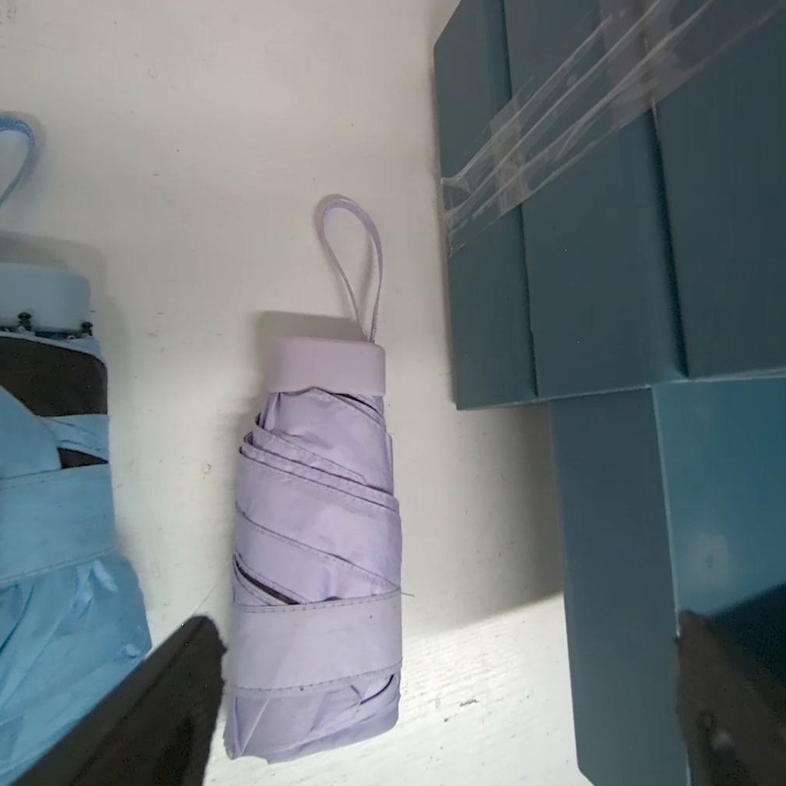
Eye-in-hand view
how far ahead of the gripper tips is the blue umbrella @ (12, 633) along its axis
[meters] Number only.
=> 0.043
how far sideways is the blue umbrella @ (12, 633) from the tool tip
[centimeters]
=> 13.5 to the left
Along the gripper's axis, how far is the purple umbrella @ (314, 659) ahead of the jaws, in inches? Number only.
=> 2.8
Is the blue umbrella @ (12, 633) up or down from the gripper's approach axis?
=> down
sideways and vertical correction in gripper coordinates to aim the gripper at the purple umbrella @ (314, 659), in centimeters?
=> 5.7 to the left, then 11.0 down
